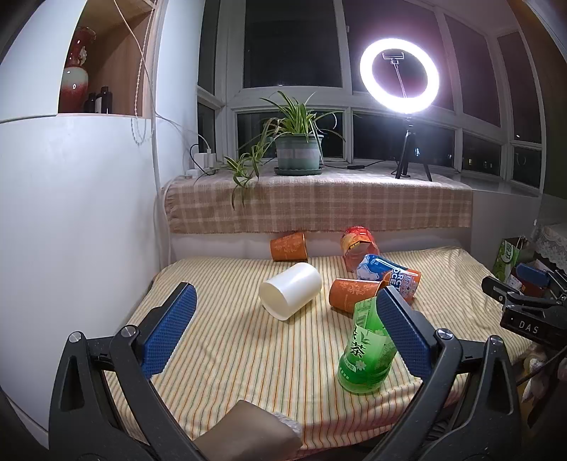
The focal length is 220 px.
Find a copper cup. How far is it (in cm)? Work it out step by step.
Pixel: (290, 247)
Edges: (271, 251), (305, 246)
Apparent size = sqrt((305 - 271)^2 + (251 - 246)^2) = 34 px
Real size: about 8.3 cm
Distance from the camera = focal length * real size / apparent size = 220 * 8.3 / 34 = 53.7 cm
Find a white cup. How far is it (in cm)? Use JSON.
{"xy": [292, 288], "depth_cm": 32.6}
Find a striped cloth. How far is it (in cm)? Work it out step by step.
Pixel: (331, 200)
Edges: (318, 175), (319, 230)
Apparent size = sqrt((319 - 318)^2 + (230 - 175)^2) = 55 px
Real size: about 13.6 cm
Distance from the camera = focal length * real size / apparent size = 220 * 13.6 / 55 = 54.4 cm
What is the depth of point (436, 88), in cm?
44.7
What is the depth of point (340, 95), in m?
1.069
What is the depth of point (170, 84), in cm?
49.4
